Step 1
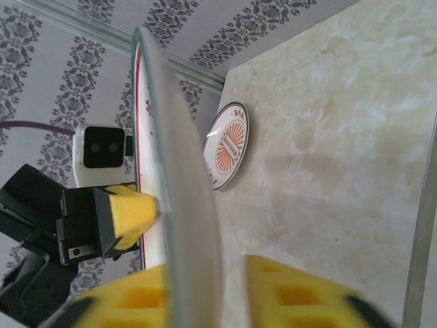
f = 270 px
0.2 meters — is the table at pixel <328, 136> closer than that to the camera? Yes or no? No
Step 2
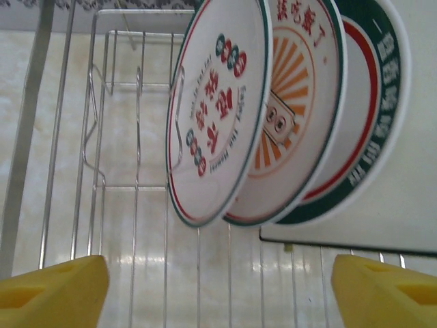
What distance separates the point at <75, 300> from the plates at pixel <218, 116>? 0.148 meters
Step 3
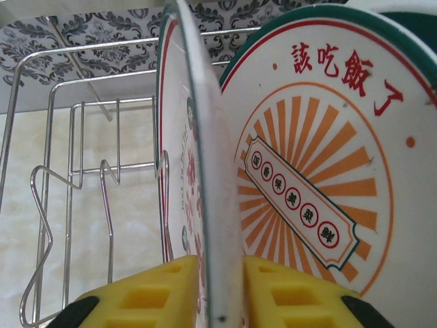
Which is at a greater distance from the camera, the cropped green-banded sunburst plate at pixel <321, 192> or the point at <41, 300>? The point at <41, 300>
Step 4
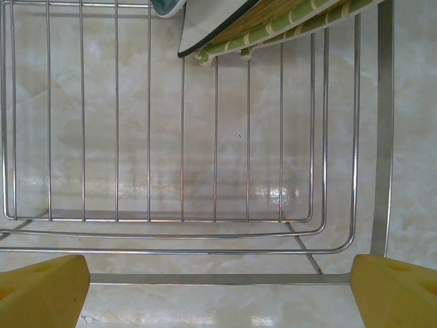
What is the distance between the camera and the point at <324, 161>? 0.270 meters
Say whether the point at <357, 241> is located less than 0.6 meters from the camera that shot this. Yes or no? Yes
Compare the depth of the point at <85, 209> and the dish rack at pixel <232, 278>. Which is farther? The point at <85, 209>
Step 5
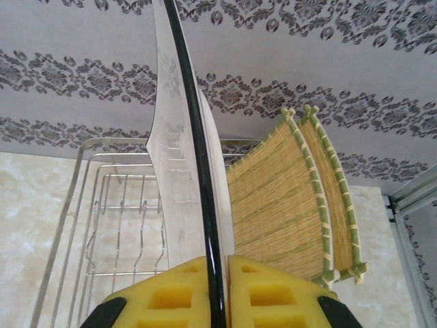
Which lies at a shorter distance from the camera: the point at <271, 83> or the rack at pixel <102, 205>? The point at <271, 83>
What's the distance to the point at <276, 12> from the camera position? 0.270 meters
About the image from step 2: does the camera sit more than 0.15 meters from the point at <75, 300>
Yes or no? No
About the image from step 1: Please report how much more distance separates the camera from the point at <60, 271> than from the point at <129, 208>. 0.084 meters
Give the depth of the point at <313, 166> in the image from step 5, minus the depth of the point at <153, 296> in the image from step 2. 0.041 meters
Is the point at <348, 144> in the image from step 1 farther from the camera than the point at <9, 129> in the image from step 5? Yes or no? No
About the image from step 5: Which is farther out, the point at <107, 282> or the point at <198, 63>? The point at <107, 282>
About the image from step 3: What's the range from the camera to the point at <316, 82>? 0.115 meters
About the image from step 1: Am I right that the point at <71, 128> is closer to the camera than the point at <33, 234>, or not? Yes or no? No
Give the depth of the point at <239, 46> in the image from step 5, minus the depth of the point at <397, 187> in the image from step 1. 0.041 meters
